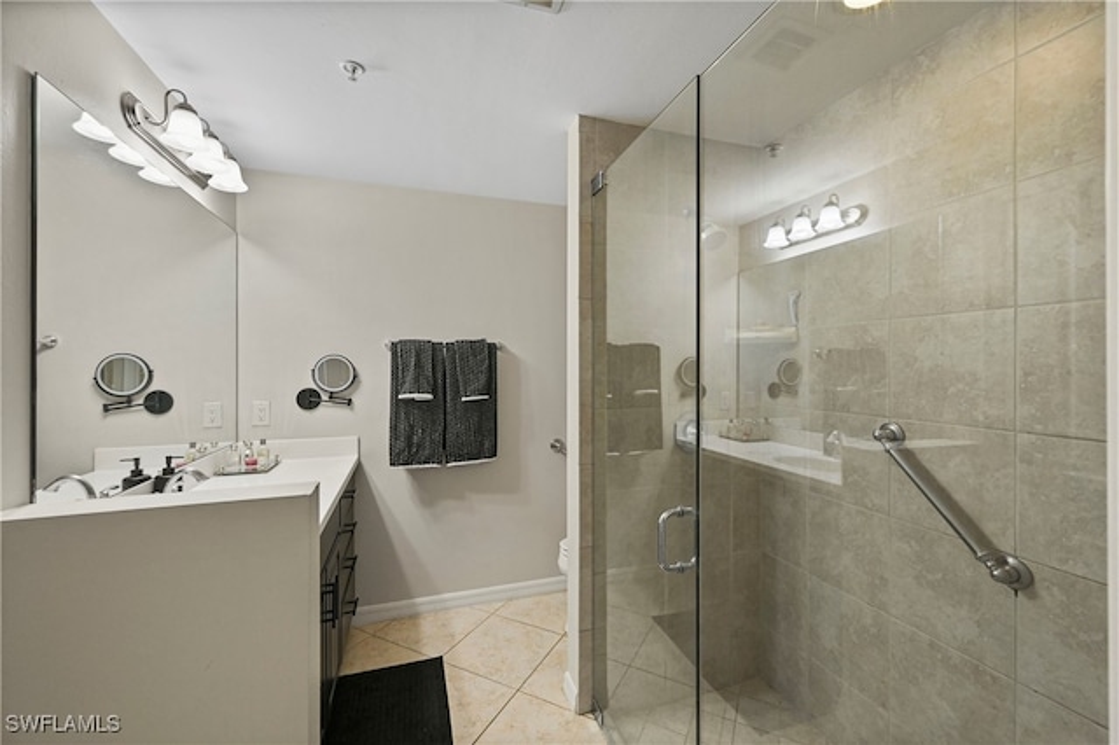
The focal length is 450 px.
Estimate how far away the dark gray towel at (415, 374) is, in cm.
246.3
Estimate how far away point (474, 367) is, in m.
2.555
